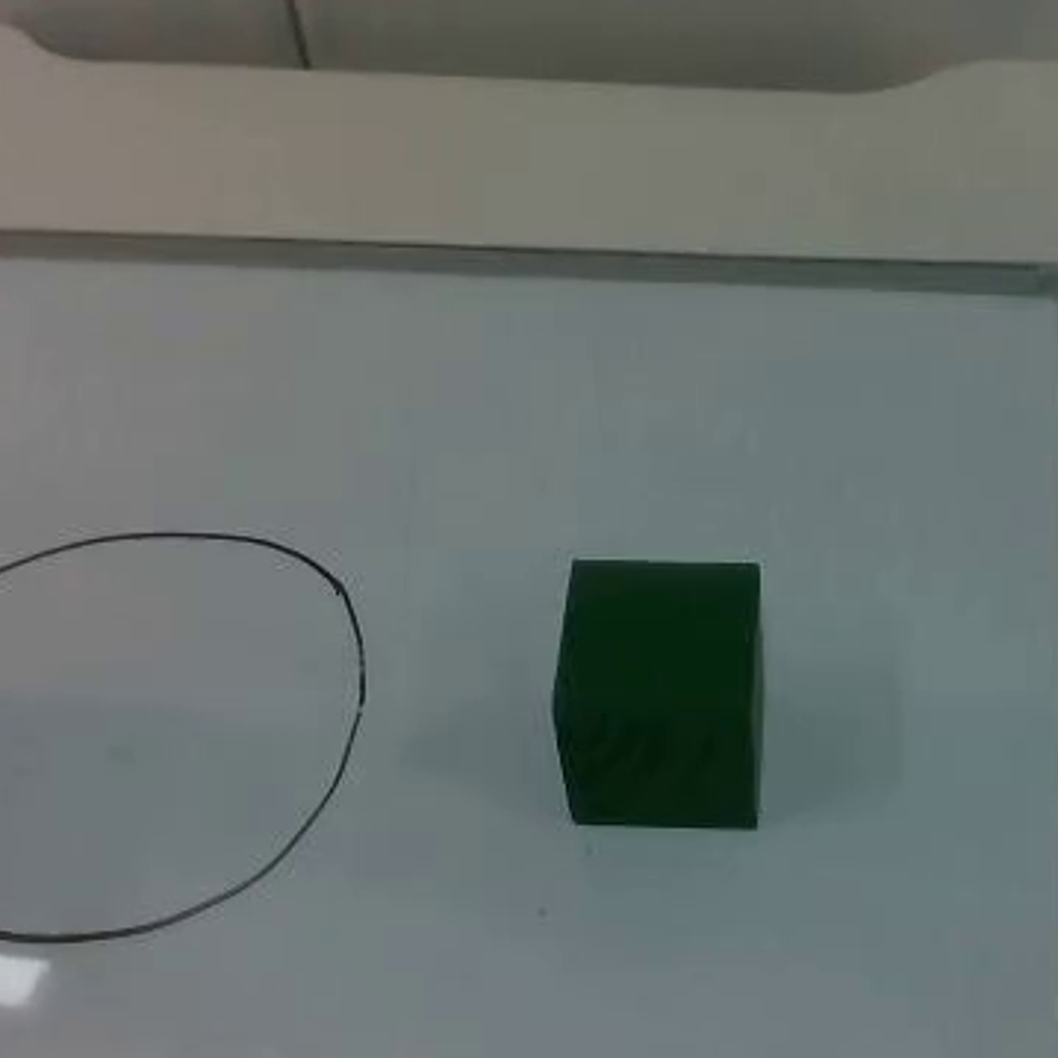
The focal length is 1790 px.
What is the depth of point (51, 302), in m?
0.625
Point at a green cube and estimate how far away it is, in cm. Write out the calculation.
Location: (658, 661)
Edges: (658, 564), (658, 826)
Size in pixels = 826 - 564 = 262 px
Actual size: about 6.8 cm
Distance = focal length * actual size / size in pixels = 1790 * 6.8 / 262 = 46.5 cm
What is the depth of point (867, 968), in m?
0.439
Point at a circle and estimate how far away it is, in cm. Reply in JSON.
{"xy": [139, 702], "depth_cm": 50.4}
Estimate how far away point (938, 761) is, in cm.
47.9
